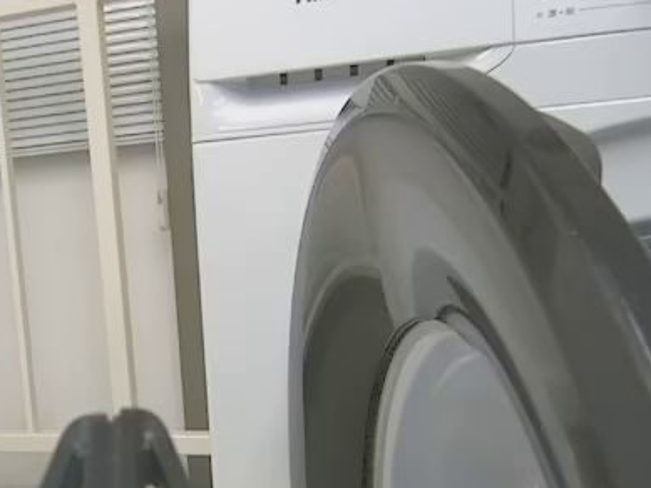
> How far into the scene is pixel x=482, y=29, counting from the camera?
50 cm from the camera.
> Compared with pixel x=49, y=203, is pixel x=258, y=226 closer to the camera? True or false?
true
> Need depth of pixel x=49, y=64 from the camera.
The depth is 112 cm.
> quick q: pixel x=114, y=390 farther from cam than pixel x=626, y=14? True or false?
true
